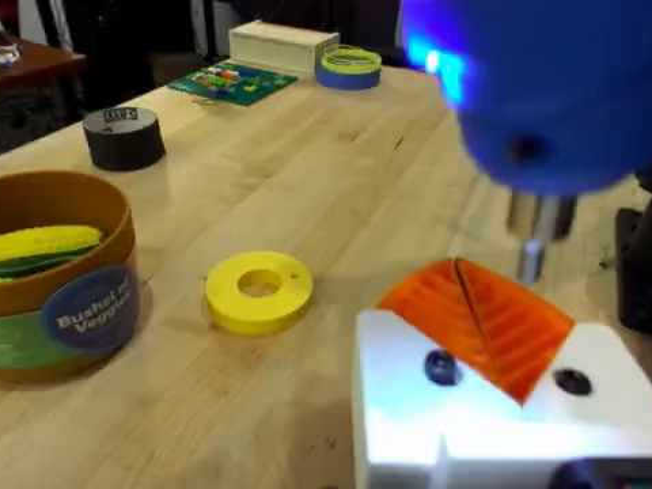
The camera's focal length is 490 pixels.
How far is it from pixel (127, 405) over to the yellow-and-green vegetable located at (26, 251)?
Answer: I get 12.8 centimeters.
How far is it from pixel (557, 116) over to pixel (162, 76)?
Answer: I get 228.0 centimeters.
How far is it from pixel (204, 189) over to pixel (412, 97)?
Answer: I get 44.3 centimeters.
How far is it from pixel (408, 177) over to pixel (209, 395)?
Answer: I get 37.5 centimeters.
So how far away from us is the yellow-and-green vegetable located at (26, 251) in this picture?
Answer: Its depth is about 34.7 centimeters.
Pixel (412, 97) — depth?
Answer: 84.6 centimeters or so.
